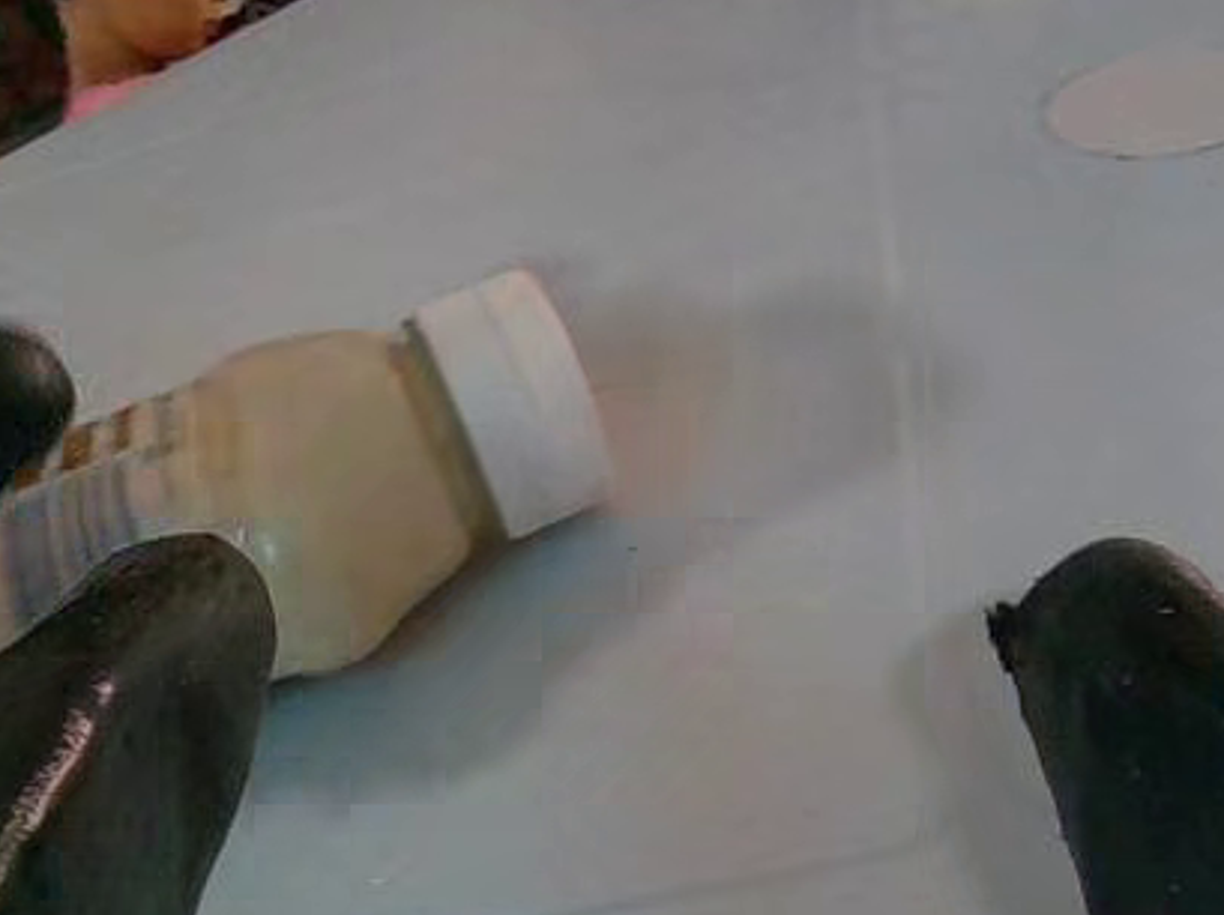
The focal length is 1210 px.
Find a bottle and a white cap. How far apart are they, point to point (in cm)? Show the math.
Bottle: at (357, 458), depth: about 17.3 cm
White cap: at (498, 342), depth: about 18.1 cm
Gap across the image: about 2.7 cm
Depth gap = 18.1 - 17.3 = 0.8 cm
Total distance = sqrt(gap across the image^2 + depth gap^2) = sqrt(2.7^2 + 0.8^2) = 2.8 cm
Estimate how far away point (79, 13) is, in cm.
87.6
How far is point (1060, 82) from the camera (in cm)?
24.8
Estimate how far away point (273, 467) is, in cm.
17.0
